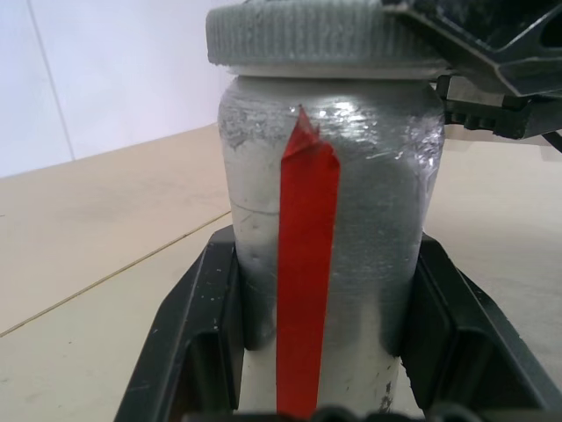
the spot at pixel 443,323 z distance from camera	6 cm
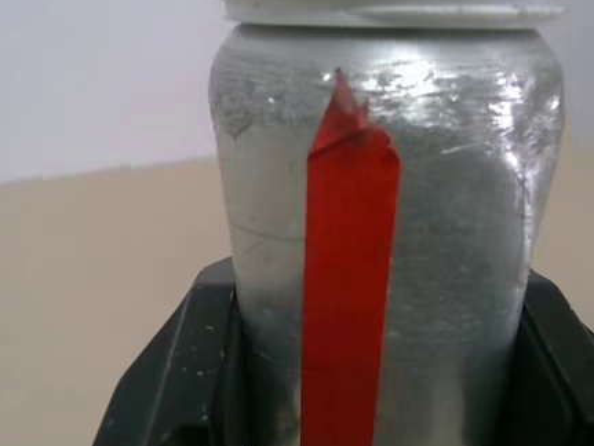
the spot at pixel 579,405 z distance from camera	6 cm
